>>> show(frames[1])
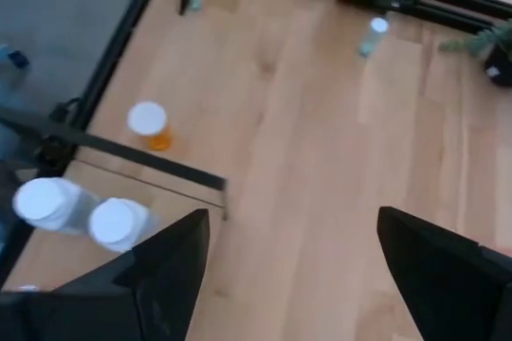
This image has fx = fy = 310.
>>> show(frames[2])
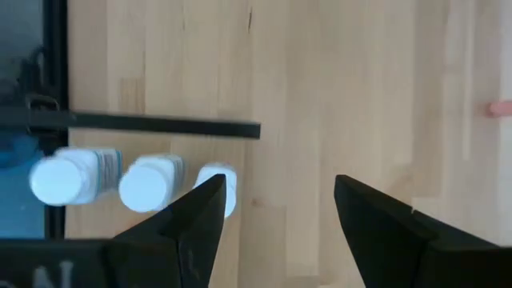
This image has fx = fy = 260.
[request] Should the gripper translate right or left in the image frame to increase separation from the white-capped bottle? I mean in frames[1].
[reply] right
